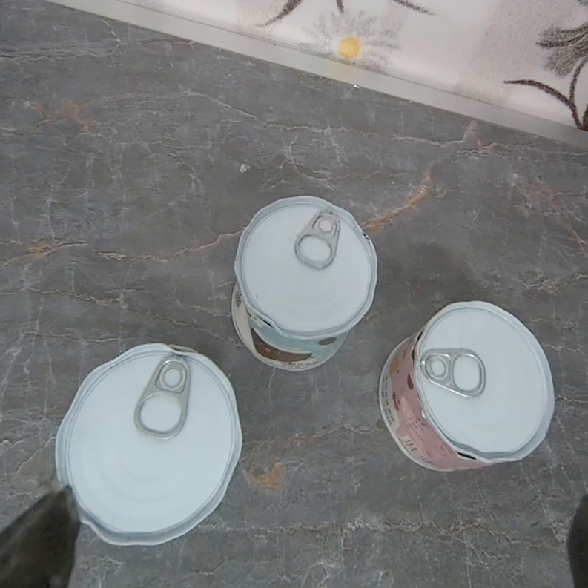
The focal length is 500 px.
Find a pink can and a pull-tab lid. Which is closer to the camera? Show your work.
Pink can: at (464, 383), depth ~ 24.7 cm
Pull-tab lid: at (148, 436), depth ~ 21.0 cm
Comparison: 21.0 < 24.7
Closer: pull-tab lid
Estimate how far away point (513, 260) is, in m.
0.356
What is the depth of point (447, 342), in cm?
25.5
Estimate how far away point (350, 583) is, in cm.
25.4
